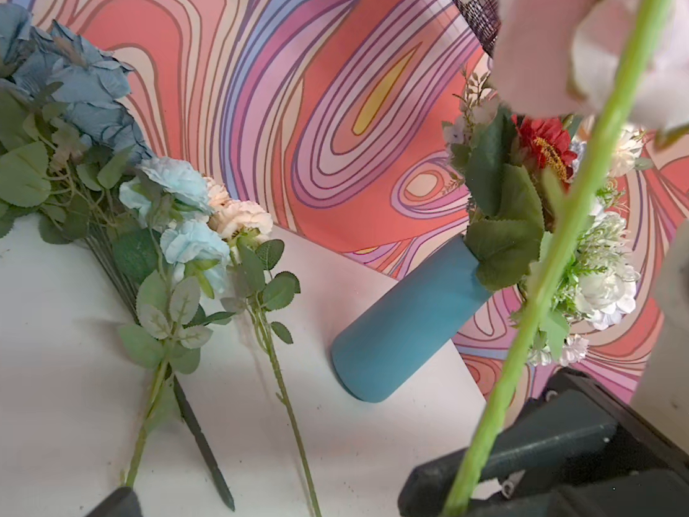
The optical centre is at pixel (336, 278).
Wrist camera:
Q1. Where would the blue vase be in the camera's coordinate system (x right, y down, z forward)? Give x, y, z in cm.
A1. (6.4, 6.1, 47.5)

